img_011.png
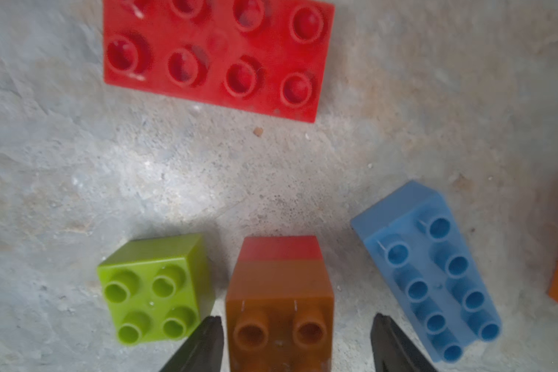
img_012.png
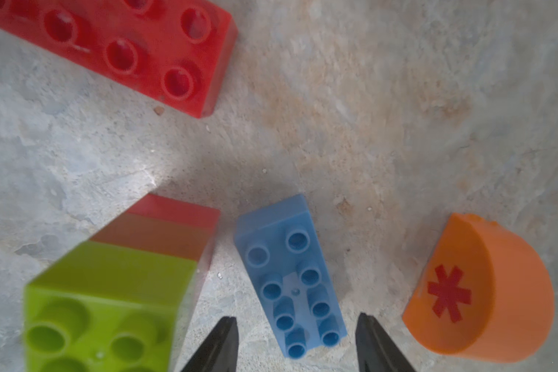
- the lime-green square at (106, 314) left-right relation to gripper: Left.
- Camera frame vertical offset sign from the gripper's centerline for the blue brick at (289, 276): Up.
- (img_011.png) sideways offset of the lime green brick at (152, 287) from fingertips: Left: 5 centimeters.
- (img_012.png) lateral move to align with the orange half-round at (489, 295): Right: 8 centimeters.
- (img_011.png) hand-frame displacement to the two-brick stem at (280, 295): Left: 1 centimeter, then up: 3 centimeters, then back: 1 centimeter.
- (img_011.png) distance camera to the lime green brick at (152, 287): 9 centimeters.
